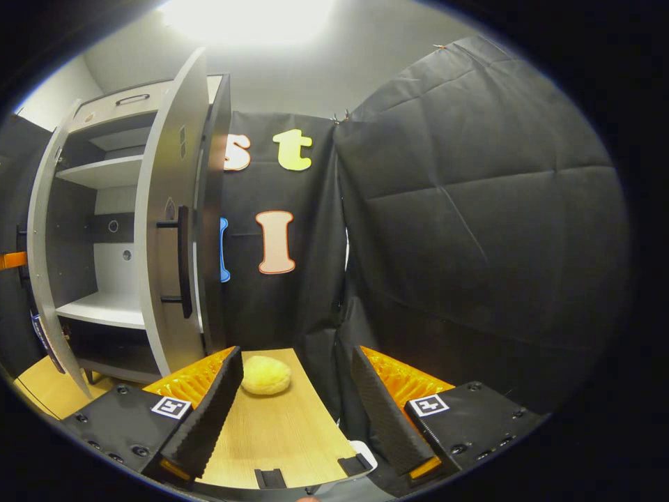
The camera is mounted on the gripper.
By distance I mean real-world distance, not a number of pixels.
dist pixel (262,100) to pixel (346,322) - 1332 mm
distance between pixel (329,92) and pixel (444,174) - 1090 mm
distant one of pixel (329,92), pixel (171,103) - Pixel (329,92)
